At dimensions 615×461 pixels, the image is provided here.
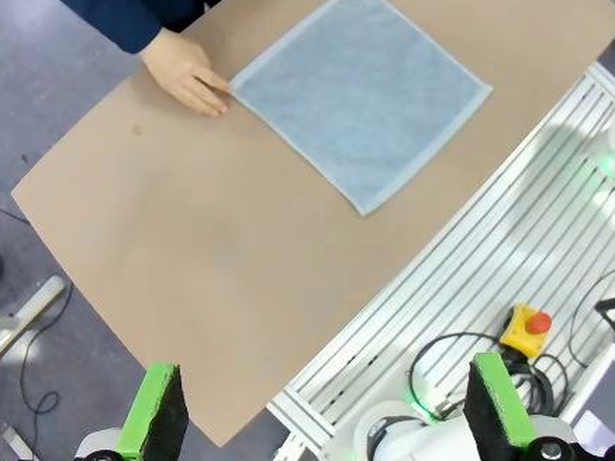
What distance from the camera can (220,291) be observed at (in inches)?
31.72

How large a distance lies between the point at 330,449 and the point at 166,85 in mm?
703

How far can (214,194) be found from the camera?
0.840m

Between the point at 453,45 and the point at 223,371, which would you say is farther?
the point at 453,45

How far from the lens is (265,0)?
921 mm

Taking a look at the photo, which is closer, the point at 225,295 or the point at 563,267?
the point at 225,295

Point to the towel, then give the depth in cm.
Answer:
(360, 96), 87.1 cm

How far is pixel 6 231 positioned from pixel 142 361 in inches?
54.25

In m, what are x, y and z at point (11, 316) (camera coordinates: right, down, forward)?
(-1.061, 0.308, 1.605)

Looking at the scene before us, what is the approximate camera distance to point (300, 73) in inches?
34.77

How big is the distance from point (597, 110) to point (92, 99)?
176.9 centimetres

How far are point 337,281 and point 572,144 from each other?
0.617 m

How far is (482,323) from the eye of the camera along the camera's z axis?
0.922 m

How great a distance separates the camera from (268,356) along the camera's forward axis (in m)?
0.782

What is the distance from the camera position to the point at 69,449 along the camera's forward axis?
64.68 inches

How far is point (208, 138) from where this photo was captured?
86.2 cm

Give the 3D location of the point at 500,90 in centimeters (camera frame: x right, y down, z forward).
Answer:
(35.3, -25.8, 87.0)

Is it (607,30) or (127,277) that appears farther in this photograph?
(607,30)
